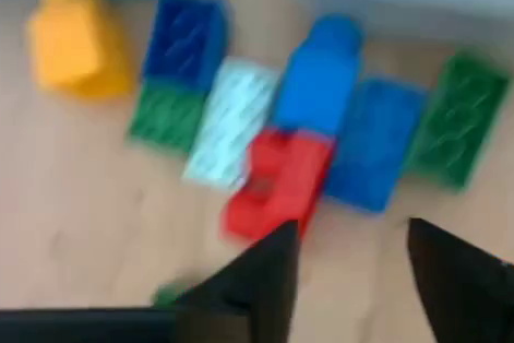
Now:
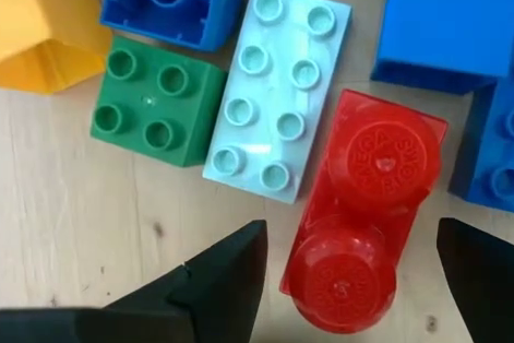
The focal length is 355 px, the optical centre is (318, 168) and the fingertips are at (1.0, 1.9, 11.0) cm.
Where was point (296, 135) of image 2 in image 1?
[241, 149]
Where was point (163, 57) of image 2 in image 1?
[173, 92]
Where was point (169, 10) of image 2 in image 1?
[181, 67]
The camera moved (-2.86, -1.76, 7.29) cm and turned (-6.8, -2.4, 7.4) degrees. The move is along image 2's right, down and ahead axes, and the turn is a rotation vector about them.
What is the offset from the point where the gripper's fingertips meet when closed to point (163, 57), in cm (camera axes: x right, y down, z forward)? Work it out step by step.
Match in image 1: (173, 92)
Lens distortion: small, but there's too little parallax to triangulate reliably
Depth: about 10.0 cm
Right of the camera = (x - centre x) * depth / focal length = (163 - 318) * 10.0 / 355 = -4.4 cm
Down from the camera = (y - centre y) * depth / focal length = (57 - 168) * 10.0 / 355 = -3.1 cm
Offset = (right, down, depth) - fingertips = (-4.4, -3.1, 10.0) - (1.0, 1.9, 11.0) = (-5.4, -5.0, -1.0) cm
Would closing now pinch that exact spot? no
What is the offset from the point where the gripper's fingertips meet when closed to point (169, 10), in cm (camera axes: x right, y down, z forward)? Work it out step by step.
Match in image 1: (181, 67)
Lens distortion: small
Corrected for the turn = (181, 67) rotated by (6.8, 2.4, -7.4) degrees = (178, 40)
Shift in y = 40 - 10 = 30 px
Pixels from centre = 40 - 168 = -128 px
Depth = (focal length * move down - pixels from centre * move ahead) / shift = (355 * (-1.76) - (-128) * 7.29) / 30 = (-624.8 - (-933.12)) / 30 = 308.32 / 30 = 10.3 cm
Right of the camera = (x - centre x) * depth / focal length = (169 - 318) * 10.3 / 355 = -4.3 cm
Down from the camera = (y - centre y) * depth / focal length = (10 - 168) * 10.3 / 355 = -4.6 cm
Offset = (right, down, depth) - fingertips = (-4.3, -4.6, 10.3) - (1.0, 1.9, 11.0) = (-5.3, -6.5, -0.7) cm
Would closing now pinch that exact spot? no
